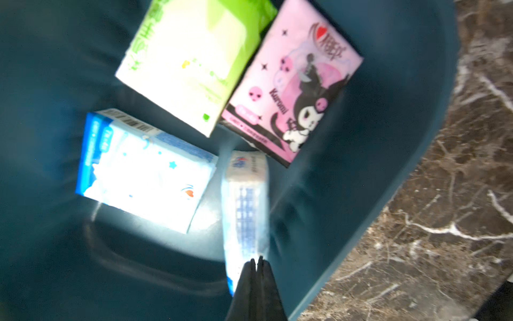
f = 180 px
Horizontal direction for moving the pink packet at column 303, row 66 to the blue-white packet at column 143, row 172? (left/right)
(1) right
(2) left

(2) left

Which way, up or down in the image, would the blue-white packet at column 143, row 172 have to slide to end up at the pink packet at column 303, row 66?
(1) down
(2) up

(2) up

